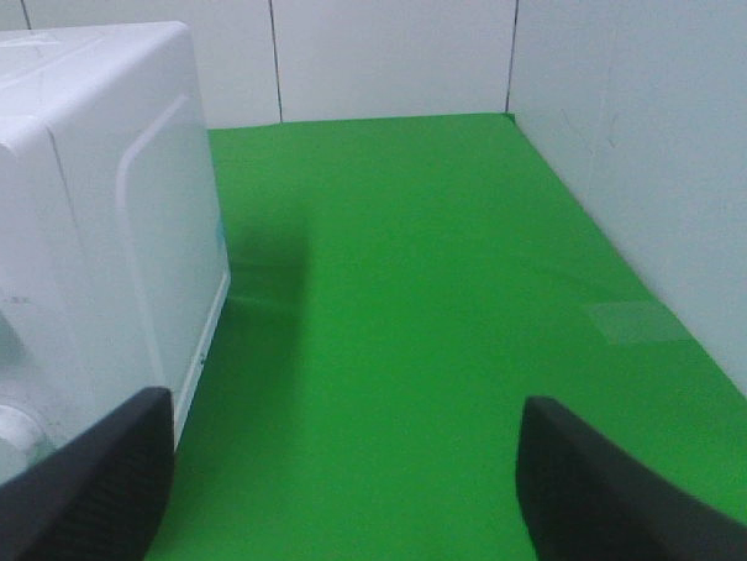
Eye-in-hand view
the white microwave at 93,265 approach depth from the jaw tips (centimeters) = 17
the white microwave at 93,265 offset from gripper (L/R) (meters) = 0.12 to the left
